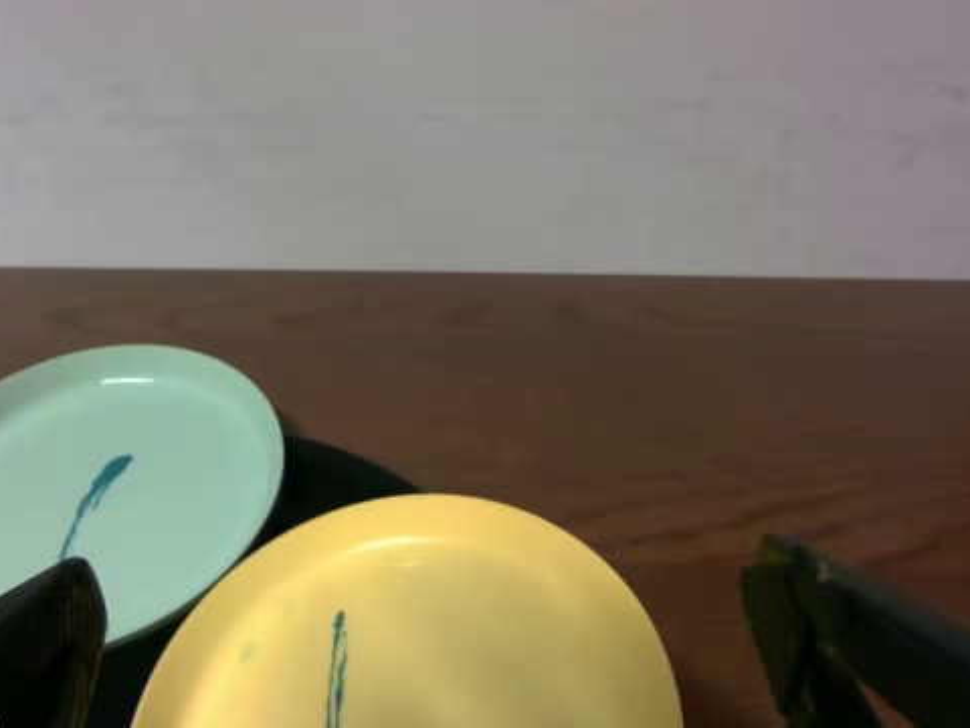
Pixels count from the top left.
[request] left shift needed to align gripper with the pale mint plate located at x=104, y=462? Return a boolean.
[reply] true
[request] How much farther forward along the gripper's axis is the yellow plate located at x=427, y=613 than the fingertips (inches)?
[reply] around 5 inches
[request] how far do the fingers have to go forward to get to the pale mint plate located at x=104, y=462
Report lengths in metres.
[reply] around 0.21 metres
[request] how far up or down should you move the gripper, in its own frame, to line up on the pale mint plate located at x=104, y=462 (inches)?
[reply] down by 5 inches
